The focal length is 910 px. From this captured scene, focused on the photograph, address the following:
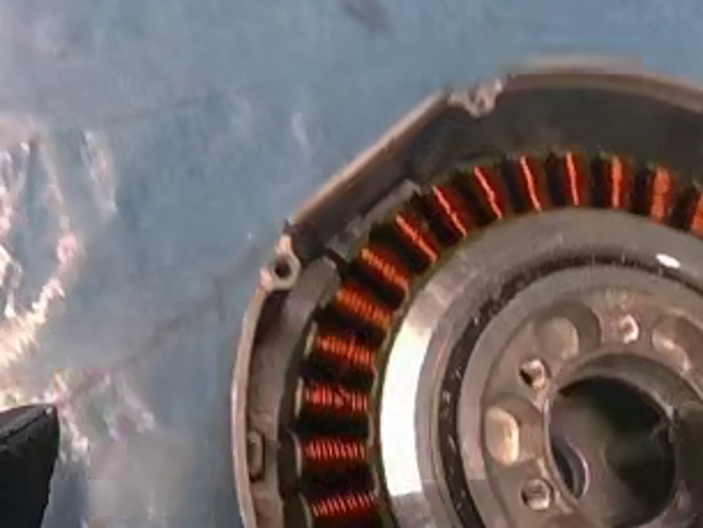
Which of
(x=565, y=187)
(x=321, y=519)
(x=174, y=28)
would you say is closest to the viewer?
(x=321, y=519)

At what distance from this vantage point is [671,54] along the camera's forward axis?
0.17 metres

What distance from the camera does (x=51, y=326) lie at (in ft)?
0.40

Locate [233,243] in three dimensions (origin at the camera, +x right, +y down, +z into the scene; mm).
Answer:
(-17, -3, 132)

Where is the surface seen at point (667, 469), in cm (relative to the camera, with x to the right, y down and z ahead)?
(3.8, 2.5, 11.1)

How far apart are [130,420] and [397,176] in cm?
4.7

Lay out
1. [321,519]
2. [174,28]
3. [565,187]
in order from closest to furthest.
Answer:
[321,519] < [565,187] < [174,28]

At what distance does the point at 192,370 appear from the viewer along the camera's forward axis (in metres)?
0.12

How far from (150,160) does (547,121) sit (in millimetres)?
56

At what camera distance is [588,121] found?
0.12 metres

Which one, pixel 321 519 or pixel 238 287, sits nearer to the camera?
pixel 321 519

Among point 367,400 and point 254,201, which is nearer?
point 367,400

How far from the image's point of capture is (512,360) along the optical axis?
0.354 feet

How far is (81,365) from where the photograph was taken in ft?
0.39

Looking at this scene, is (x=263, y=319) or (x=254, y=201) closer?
(x=263, y=319)

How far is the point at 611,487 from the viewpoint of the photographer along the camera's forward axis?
0.11m

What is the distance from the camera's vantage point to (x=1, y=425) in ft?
0.29

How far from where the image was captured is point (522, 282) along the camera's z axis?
0.365 feet

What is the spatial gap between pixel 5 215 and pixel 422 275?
6.0 cm

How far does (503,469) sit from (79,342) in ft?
0.19

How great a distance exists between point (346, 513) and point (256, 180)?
5.5 centimetres

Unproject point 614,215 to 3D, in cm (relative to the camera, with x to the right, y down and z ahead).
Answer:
(3.3, -0.6, 11.8)
